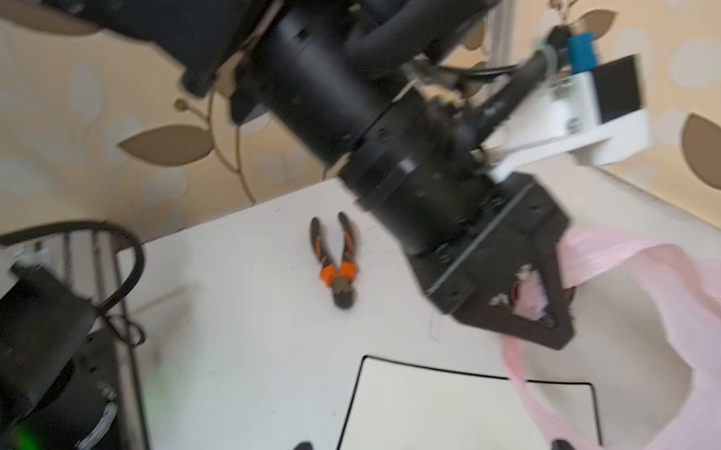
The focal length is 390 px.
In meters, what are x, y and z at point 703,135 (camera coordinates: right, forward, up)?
(0.502, 0.495, 0.124)

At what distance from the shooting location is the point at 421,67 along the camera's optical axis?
6.50 inches

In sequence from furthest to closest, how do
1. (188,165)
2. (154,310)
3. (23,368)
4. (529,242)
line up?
(188,165)
(154,310)
(23,368)
(529,242)

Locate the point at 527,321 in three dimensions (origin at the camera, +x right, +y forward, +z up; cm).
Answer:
(9.4, 20.3, -5.0)

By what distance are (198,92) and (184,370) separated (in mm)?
341

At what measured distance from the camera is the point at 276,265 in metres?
0.525

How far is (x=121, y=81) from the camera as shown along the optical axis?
557mm

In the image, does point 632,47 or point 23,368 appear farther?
point 632,47

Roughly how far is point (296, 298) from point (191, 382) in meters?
0.127

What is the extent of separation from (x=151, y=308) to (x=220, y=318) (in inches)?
3.35

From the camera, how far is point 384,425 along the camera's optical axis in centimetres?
34.0

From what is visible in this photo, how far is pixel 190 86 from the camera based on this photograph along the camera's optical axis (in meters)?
0.155

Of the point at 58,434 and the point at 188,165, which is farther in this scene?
the point at 188,165

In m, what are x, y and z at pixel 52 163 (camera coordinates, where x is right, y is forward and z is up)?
(-0.371, 0.569, 0.069)

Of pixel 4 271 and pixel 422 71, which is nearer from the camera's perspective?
pixel 422 71

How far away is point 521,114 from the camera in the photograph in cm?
18.5

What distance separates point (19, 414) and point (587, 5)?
31.78 inches

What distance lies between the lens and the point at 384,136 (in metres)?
0.167

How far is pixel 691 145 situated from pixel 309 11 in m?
0.625

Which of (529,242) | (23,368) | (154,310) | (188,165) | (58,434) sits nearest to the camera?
(529,242)

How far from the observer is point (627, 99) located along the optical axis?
0.171 meters

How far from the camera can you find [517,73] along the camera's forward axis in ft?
0.533

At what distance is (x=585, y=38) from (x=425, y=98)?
85 mm
